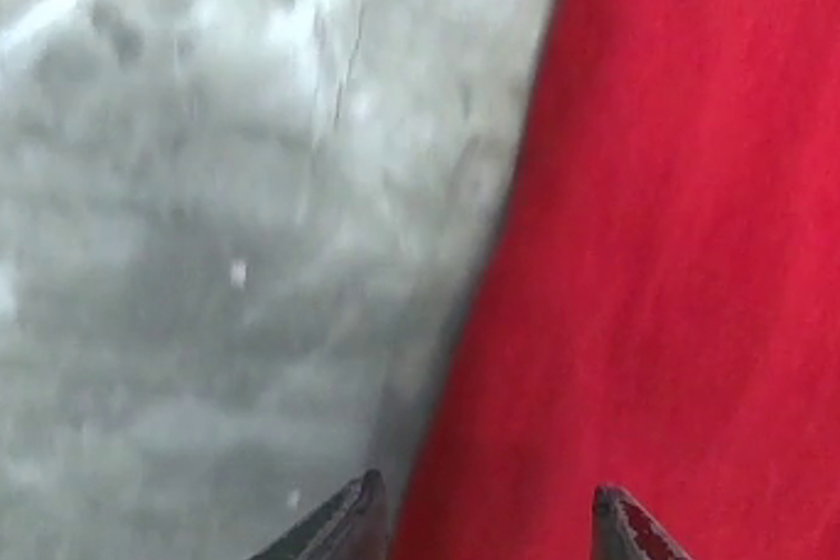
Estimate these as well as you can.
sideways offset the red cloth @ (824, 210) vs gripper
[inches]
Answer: right by 2.7 in
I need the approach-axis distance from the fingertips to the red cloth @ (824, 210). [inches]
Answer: roughly 3.1 in
